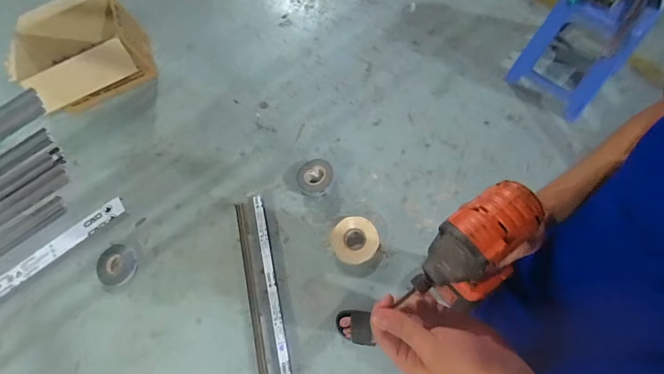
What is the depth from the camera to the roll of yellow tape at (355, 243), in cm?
149.2
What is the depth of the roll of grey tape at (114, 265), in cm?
160.7
